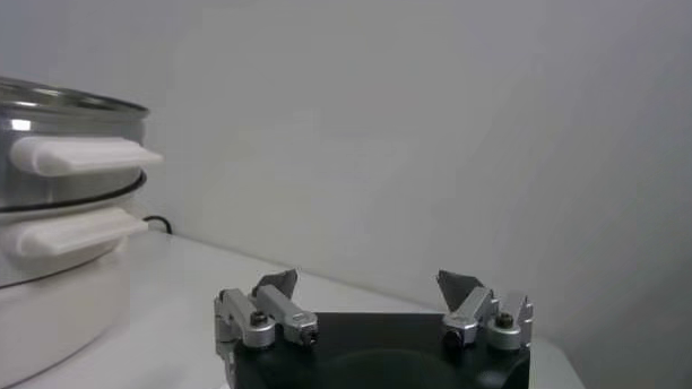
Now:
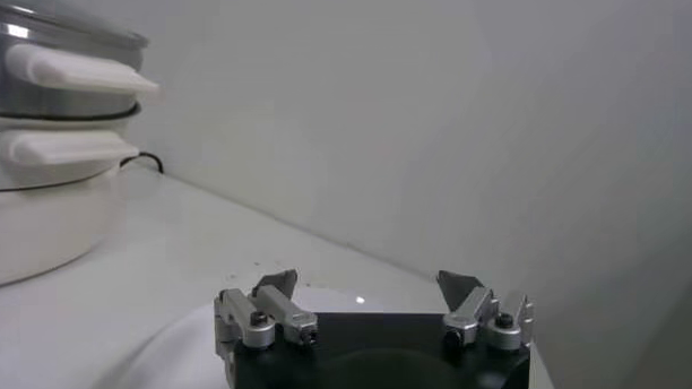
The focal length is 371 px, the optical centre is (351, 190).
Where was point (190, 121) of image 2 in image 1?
[194, 179]
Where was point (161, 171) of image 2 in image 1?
[169, 232]
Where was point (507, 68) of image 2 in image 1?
[505, 93]
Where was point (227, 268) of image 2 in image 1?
hidden
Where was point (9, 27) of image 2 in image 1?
[13, 122]
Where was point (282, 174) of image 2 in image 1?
[291, 223]
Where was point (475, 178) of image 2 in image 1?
[488, 205]
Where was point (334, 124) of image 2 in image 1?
[338, 167]
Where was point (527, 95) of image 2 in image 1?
[530, 117]
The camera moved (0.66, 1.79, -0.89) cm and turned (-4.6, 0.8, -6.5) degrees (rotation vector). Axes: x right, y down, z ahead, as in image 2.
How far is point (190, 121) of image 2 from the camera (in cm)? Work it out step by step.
Same point in image 1: (194, 179)
Lens distortion: small
Without the rotation = (194, 179) rotated by (4.6, -0.8, 6.5) degrees = (191, 131)
Disparity in y = 131 - 121 = 10 px
Pixels from centre = 131 - 190 = -59 px
Depth = (focal length * move down - pixels from centre * move ahead) / disparity = (371 * 1.79 - (-59) * (-0.89)) / 10 = (664.09 - 52.51) / 10 = 611.58 / 10 = 61.2 cm
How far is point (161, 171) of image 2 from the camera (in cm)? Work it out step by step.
Same point in image 1: (169, 232)
Lens distortion: small
Without the rotation = (169, 232) rotated by (4.6, -0.8, 6.5) degrees = (161, 181)
Disparity in y = 181 - 171 = 10 px
Pixels from centre = 181 - 190 = -9 px
Depth = (focal length * move down - pixels from centre * move ahead) / disparity = (371 * 1.79 - (-9) * (-0.89)) / 10 = (664.09 - 8.01) / 10 = 656.08 / 10 = 65.6 cm
